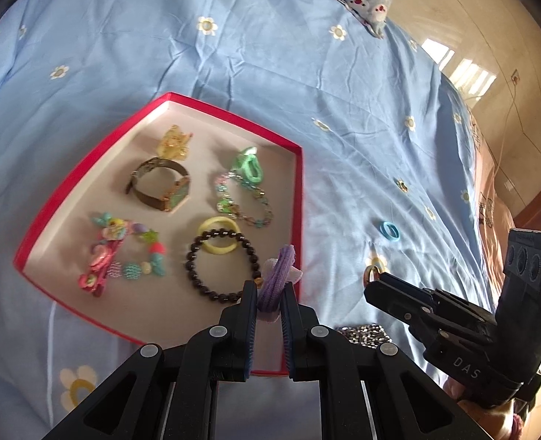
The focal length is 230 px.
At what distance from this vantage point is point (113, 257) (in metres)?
0.14

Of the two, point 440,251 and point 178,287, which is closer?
point 178,287

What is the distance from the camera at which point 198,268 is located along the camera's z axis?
170 mm

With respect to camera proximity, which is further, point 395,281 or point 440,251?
point 440,251

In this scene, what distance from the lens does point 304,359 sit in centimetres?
6.6

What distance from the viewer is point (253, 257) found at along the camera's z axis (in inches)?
7.63

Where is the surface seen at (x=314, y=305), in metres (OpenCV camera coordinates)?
(0.039, 0.076, 0.191)

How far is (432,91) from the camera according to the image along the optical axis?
0.53 metres

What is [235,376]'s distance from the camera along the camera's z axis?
0.06 metres

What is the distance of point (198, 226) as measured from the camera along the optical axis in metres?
0.19

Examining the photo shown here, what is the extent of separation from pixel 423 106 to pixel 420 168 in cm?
21.7

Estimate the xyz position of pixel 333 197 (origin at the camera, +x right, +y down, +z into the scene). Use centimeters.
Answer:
(8.9, -3.2, 31.1)

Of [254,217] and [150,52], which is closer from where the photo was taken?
[254,217]

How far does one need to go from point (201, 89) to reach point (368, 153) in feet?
1.21

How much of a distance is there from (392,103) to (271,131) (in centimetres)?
44.9

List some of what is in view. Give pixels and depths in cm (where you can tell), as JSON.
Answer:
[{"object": "red tray", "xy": [298, 195], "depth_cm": 25.1}, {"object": "watch", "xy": [164, 189]}, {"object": "purple hair tie", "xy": [278, 274]}, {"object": "green hair tie", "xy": [250, 169]}, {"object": "yellow hair tie", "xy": [219, 241]}, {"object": "black bead bracelet", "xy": [221, 265]}]

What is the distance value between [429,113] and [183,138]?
0.76 meters

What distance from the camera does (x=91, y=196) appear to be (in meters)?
0.16
